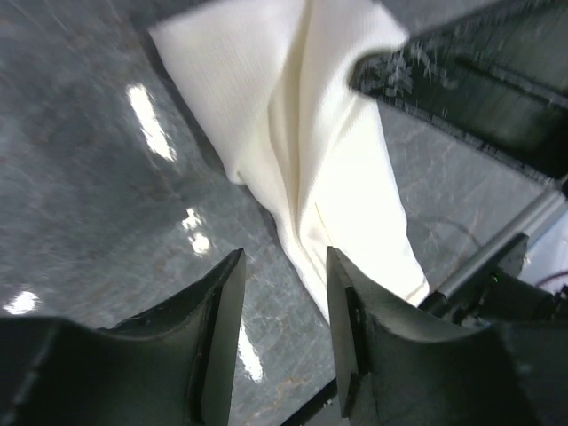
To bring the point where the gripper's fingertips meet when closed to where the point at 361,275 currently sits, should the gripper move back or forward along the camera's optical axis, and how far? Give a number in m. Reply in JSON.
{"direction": "back", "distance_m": 0.034}

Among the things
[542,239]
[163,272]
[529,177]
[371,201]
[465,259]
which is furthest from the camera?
[542,239]

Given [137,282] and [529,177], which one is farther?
[137,282]

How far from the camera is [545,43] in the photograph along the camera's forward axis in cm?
10.7

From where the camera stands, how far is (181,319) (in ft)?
0.255

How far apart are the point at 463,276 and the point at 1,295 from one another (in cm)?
39.9

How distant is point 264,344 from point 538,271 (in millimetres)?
531

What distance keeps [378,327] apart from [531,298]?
394 millimetres

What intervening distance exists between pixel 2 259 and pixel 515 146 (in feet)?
0.634

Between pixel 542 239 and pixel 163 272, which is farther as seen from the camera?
pixel 542 239

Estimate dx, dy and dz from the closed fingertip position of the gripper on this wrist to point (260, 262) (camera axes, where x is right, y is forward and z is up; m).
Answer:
(-0.015, 0.055, -0.009)

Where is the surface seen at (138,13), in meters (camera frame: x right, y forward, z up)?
(-0.057, 0.129, 0.075)

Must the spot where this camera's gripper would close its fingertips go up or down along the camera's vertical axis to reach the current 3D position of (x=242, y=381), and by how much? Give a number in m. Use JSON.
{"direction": "down", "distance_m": 0.091}

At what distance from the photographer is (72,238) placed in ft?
0.461

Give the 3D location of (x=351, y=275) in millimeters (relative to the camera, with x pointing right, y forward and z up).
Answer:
(20, 113, -20)

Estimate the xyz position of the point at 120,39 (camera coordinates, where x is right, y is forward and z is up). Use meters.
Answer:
(-0.063, 0.129, 0.065)

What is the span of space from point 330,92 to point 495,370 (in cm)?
11.5

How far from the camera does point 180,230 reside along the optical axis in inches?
6.60

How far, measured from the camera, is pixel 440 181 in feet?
0.971

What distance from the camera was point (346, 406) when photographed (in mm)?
92

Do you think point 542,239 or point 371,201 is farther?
point 542,239

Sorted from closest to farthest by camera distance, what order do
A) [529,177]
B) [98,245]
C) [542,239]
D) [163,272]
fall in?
1. [529,177]
2. [98,245]
3. [163,272]
4. [542,239]

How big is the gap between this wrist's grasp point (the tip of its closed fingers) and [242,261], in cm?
2.1

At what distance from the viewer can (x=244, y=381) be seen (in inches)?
9.00

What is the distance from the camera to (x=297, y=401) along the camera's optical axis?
27.4 cm

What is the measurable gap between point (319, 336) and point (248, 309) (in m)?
0.079

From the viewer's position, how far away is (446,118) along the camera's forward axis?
0.414 ft
